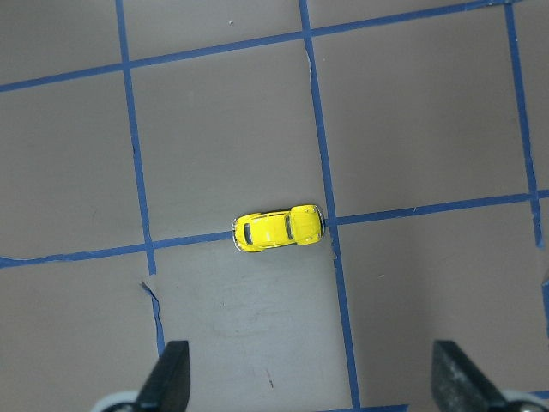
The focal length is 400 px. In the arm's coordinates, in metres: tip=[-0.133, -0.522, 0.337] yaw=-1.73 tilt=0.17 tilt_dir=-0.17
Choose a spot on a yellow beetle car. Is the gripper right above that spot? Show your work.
Yellow beetle car: at (258, 232)
Where the gripper would land: (288, 268)
Error right in the image ~ -0.036 m
Error up in the image ~ 0.047 m
Image right, in the arm's axes = (cos(yaw), sin(yaw)) = (cos(-1.73), sin(-1.73)) = (-0.159, -0.987)
Image up, in the arm's axes = (-sin(yaw), cos(yaw)) = (0.987, -0.159)
Move = error right * image right + error up * image up = -0.036 * (-0.159, -0.987) + 0.047 * (0.987, -0.159) = (0.052, 0.028) m
Target = tip + move = (-0.133, -0.522) + (0.052, 0.028) = (-0.081, -0.494) m
Distance to move = sqrt(0.052**2 + 0.028**2) = 0.059 m
Lined up (within 0.02 m)? 0.059 >= 0.02, so no
